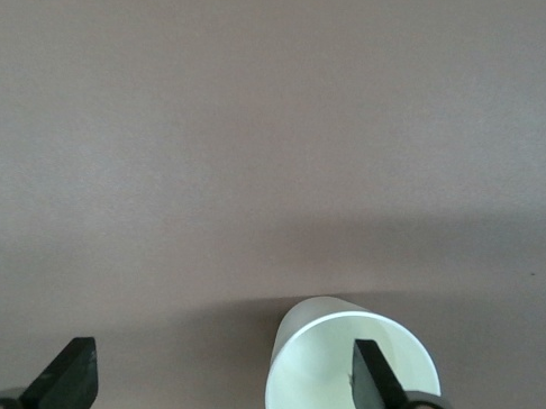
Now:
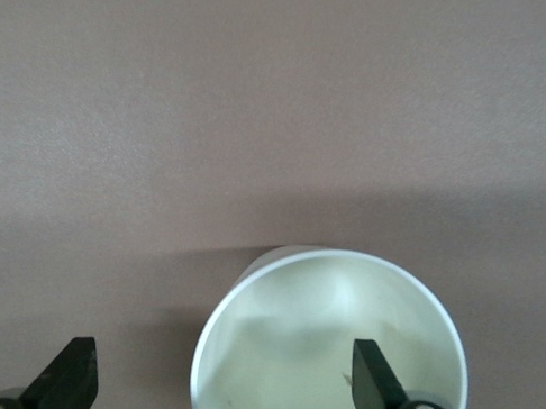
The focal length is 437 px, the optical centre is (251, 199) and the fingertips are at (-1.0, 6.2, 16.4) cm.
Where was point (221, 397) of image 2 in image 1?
out of view
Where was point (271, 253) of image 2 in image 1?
[299, 306]
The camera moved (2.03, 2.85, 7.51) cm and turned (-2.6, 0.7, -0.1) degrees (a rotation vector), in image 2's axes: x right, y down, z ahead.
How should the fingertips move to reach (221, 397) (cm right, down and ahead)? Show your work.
Match in image 1: out of view, so can't triangulate
Depth by eye: about 14.6 cm
Right of the camera = (x - centre x) * depth / focal length = (221 - 251) * 14.6 / 437 = -1.0 cm
Down from the camera = (y - centre y) * depth / focal length = (397 - 199) * 14.6 / 437 = 6.6 cm
From the fingertips = (right, down, depth) - fingertips = (-1.0, 6.6, 14.6) - (-1.0, 6.2, 16.4) = (0.0, 0.4, -1.8) cm
Between the fingers? yes
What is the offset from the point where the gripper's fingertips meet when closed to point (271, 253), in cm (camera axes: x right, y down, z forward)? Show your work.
Match in image 1: (299, 306)
Lens distortion: small
With the camera's turn undone = (299, 306) rotated by (2.6, -0.7, 0.1) degrees = (293, 285)
Disparity in y = 285 - 253 = 32 px
Pixels from centre = 285 - 199 = 86 px
Depth = (focal length * move down - pixels from centre * move ahead) / disparity = (437 * 2.85 - 86 * 7.51) / 32 = (1245.45 - 645.86) / 32 = 599.59 / 32 = 18.7 cm
Right of the camera = (x - centre x) * depth / focal length = (271 - 251) * 18.7 / 437 = 0.9 cm
Down from the camera = (y - centre y) * depth / focal length = (253 - 199) * 18.7 / 437 = 2.3 cm
From the fingertips = (right, down, depth) - fingertips = (0.9, 2.3, 18.7) - (-1.0, 6.2, 16.4) = (1.9, -3.9, 2.3) cm
Between the fingers? no
